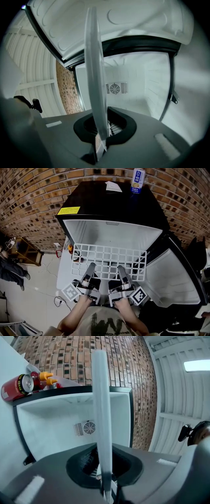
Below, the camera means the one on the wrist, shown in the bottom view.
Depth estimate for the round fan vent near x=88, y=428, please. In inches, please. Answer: I'd say 15.6 in.
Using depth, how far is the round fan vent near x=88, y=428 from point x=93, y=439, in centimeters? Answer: Looks like 10.0 cm.
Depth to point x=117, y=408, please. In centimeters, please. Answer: It's roughly 29.3 cm from the lens.
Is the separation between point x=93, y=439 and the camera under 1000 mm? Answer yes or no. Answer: yes
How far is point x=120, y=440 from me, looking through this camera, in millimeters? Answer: It's about 332 mm away.
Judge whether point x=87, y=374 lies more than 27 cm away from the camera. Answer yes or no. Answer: yes
